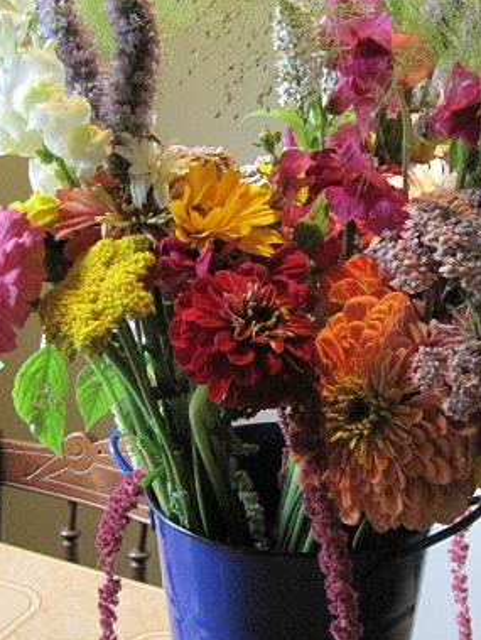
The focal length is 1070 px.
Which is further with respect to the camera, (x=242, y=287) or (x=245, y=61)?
(x=245, y=61)

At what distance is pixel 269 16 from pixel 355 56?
93 mm

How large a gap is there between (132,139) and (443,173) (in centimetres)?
19

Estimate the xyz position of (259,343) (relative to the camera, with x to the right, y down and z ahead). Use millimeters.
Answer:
(10, 12, 544)

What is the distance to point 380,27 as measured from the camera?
593 millimetres

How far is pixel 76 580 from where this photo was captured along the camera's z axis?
46.6 inches

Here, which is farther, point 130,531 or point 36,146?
point 130,531

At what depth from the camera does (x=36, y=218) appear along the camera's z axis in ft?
2.05

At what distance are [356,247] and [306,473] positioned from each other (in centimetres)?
17

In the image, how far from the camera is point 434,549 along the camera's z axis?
1.69 m

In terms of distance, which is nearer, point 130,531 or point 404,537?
point 404,537

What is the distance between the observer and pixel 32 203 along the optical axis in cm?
63

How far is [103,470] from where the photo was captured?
1.39 meters

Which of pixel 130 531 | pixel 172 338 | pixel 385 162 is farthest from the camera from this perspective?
pixel 130 531

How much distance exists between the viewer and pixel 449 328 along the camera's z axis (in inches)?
22.6

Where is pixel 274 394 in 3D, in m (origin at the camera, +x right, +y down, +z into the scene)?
(0.02, 0.04, 0.55)

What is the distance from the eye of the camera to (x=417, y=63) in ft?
2.03

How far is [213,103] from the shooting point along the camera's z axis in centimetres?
172

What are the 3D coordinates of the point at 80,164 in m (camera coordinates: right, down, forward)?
(-0.09, -0.09, 0.62)

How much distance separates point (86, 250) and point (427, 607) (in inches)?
52.3

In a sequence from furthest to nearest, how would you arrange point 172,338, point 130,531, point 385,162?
1. point 130,531
2. point 385,162
3. point 172,338

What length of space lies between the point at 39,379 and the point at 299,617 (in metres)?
0.22

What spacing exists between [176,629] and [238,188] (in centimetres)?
32
